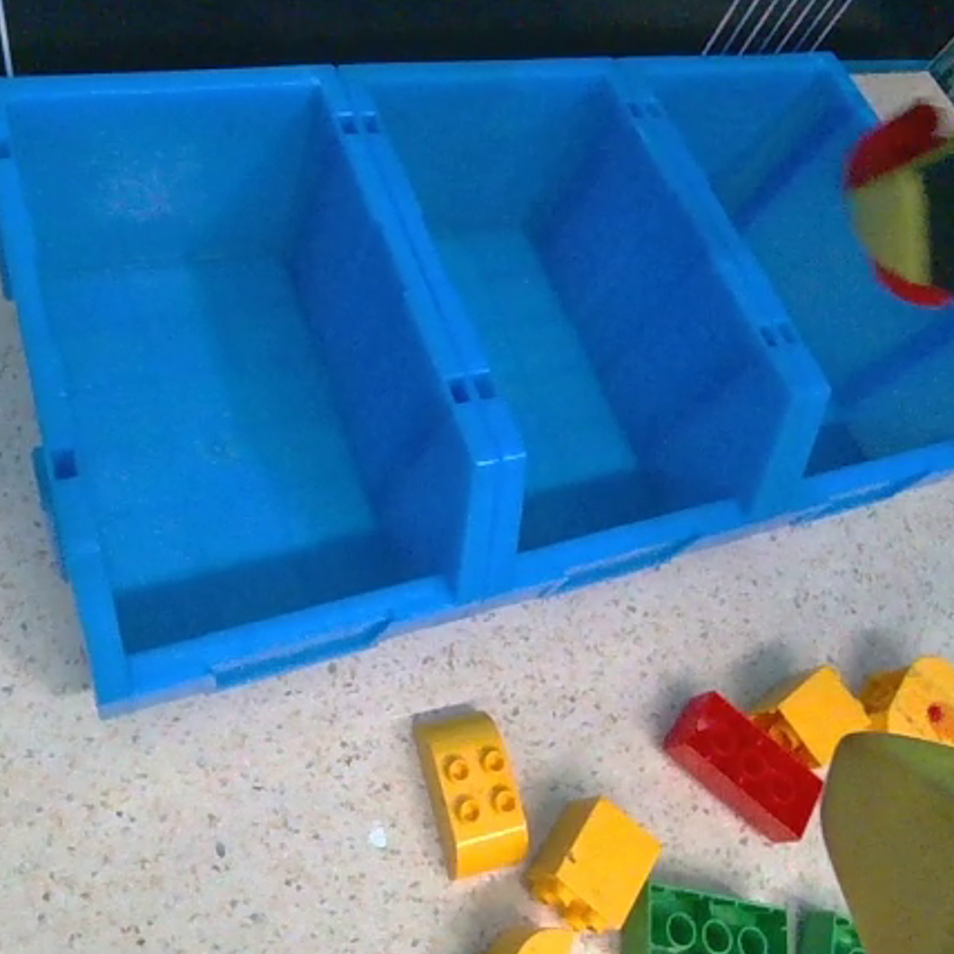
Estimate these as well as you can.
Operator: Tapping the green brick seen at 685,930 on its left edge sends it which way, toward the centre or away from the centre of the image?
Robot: away from the centre
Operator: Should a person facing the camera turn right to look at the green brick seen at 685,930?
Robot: no
